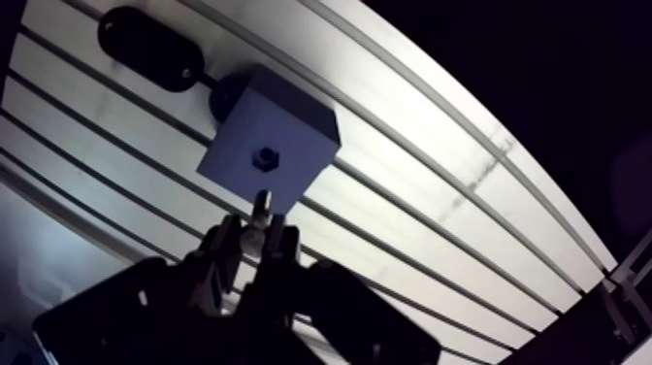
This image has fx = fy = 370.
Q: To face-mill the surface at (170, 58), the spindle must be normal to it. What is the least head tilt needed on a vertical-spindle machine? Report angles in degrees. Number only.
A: 9
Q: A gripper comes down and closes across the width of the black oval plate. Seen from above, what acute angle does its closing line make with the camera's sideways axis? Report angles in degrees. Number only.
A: 49
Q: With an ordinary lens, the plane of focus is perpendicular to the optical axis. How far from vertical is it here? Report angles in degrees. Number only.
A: 60
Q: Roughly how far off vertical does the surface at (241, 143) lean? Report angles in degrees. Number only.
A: 89
